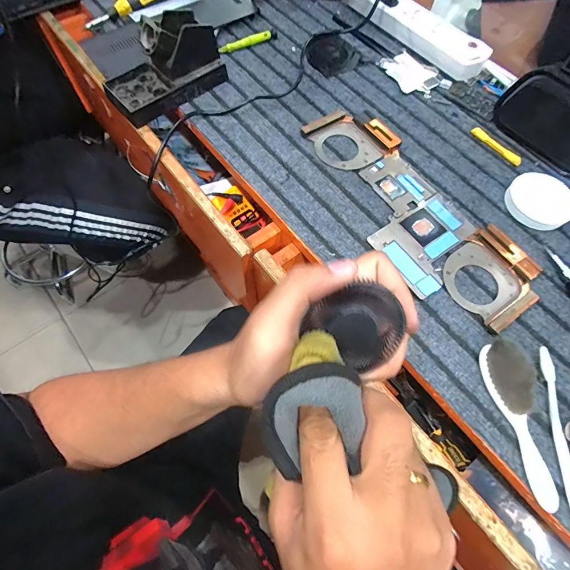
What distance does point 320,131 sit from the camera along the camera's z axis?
478mm

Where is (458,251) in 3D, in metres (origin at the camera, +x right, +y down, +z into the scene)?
(0.206, -0.040, 0.406)

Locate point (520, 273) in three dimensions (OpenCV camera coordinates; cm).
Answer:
(27.2, -1.4, 39.5)

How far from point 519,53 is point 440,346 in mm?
584

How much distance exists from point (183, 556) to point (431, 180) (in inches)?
19.19

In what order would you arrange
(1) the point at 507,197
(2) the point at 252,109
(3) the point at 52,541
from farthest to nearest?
(2) the point at 252,109 → (1) the point at 507,197 → (3) the point at 52,541

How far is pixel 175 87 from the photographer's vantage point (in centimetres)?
48.2

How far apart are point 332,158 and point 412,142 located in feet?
0.39

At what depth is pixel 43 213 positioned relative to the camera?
67.6 cm

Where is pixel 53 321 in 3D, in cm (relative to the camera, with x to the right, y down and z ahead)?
(-76.0, 12.1, 112.5)

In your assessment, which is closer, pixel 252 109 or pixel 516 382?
pixel 516 382

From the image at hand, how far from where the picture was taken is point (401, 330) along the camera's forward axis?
0.646 ft

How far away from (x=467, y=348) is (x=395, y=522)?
263mm

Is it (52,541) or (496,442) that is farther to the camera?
(496,442)

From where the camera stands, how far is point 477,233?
414 millimetres

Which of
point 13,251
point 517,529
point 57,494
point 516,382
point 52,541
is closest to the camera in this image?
point 52,541

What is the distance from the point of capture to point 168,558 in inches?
10.63

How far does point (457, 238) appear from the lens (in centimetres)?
41.1

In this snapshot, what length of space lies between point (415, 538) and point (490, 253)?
0.35m

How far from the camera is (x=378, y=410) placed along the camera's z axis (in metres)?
0.17

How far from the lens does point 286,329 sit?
180 millimetres

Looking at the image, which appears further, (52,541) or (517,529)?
(517,529)

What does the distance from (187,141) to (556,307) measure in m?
0.67
